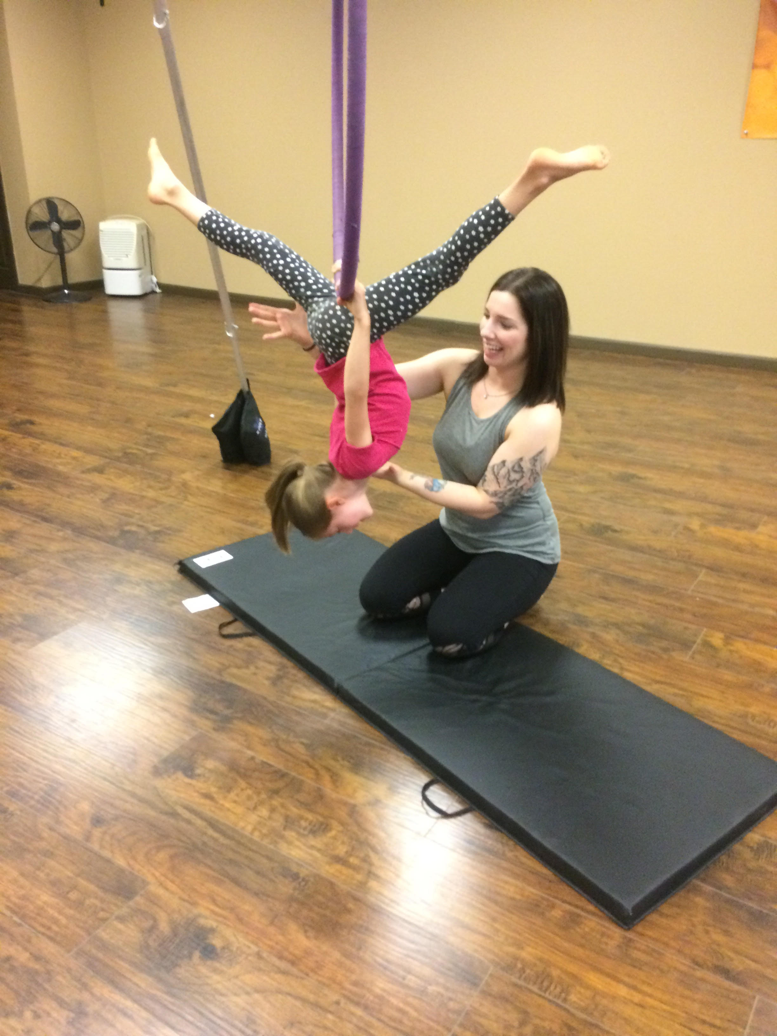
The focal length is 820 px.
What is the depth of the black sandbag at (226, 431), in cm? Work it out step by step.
Endpoints: (240, 389), (240, 463)
Physical size ≈ 30.1 cm
Size in pixels = 463 - 389 = 74 px
Distance from the camera = focal length · physical size / size in pixels = 820 · 30.1 / 74 = 333.5 cm
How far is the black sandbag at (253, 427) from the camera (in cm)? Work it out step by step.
Endpoints: (247, 388), (265, 465)
Physical size ≈ 31.5 cm
Size in pixels = √((265 - 247)² + (465 - 388)²) = 79 px
Distance from the camera = focal length · physical size / size in pixels = 820 · 31.5 / 79 = 327.0 cm
